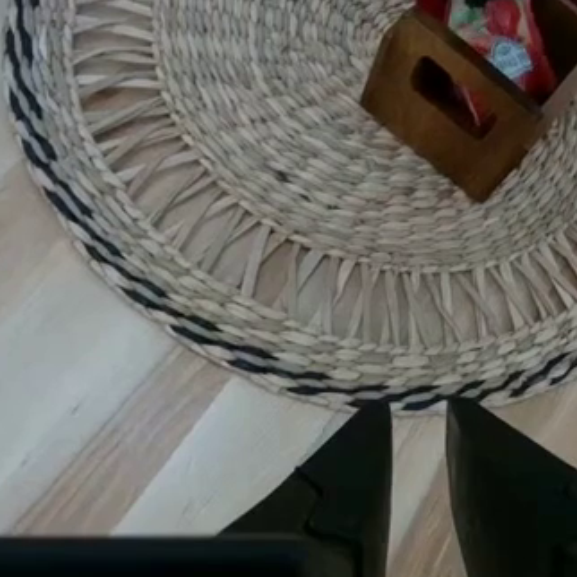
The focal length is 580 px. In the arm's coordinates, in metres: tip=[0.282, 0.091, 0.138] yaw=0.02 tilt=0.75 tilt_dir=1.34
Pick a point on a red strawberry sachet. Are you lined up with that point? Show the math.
Red strawberry sachet: at (518, 60)
Spot straight below the gripper: (316, 496)
Gap right in the image ≈ 0.075 m
Gap up in the image ≈ 0.183 m
Image right, in the arm's axes = (cos(yaw), sin(yaw)) = (cos(0.02), sin(0.02)) = (1.000, 0.020)
Image up, in the arm's axes = (-sin(yaw), cos(yaw)) = (-0.020, 1.000)
Move = gap right * image right + gap up * image up = 0.075 * (1.000, 0.020) + 0.183 * (-0.020, 1.000) = (0.071, 0.184) m
Target = tip + move = (0.282, 0.091) + (0.071, 0.184) = (0.353, 0.275) m
Distance to move = sqrt(0.071^2 + 0.184^2) = 0.197 m
Lined up (within 0.02 m)? 0.197 >= 0.02, so no
